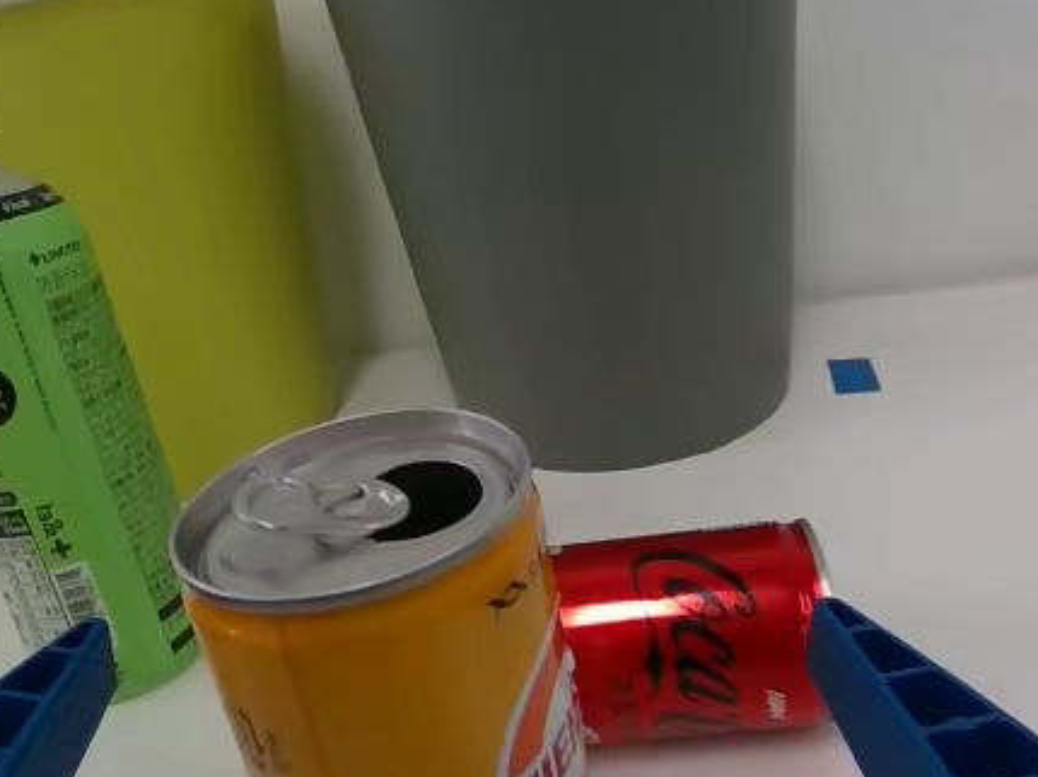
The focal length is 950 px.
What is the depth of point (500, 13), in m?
0.320
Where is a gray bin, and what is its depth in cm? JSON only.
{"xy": [590, 141], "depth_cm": 33.9}
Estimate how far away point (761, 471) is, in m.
0.372
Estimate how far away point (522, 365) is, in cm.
39.1
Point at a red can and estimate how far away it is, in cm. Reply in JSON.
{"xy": [686, 631], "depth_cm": 23.1}
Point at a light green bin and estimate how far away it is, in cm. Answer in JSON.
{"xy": [153, 189], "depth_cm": 38.9}
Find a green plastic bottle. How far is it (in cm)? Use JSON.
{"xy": [22, 399], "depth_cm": 27.5}
